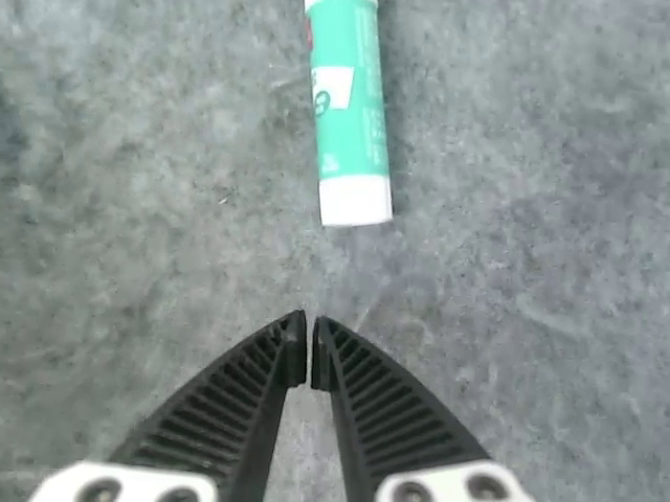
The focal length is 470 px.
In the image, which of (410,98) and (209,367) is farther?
(410,98)

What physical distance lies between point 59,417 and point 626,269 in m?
0.180

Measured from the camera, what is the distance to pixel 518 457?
14.8cm

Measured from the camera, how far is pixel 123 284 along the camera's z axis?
139 mm

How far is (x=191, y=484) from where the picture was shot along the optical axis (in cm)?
7.5

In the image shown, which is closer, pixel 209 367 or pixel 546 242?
pixel 209 367

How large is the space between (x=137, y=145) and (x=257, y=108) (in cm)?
3.7

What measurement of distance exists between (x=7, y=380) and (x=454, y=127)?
15.3 centimetres

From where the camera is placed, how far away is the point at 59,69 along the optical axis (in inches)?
5.47

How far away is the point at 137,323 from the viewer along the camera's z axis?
0.139 metres

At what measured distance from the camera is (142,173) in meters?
0.140

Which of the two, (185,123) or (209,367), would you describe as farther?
(185,123)

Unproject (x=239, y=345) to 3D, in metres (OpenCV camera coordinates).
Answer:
(-0.025, 0.022, 0.111)

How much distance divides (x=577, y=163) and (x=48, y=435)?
181 mm

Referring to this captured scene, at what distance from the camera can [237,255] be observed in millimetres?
142

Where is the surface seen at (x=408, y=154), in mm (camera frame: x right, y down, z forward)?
(20, -31, 148)

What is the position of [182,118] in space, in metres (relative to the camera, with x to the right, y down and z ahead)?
(-0.049, -0.040, 0.141)

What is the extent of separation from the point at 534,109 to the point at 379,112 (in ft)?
0.177

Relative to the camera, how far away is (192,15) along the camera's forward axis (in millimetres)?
143

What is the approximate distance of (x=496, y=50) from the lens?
5.98 inches

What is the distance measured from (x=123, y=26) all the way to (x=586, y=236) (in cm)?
15.7
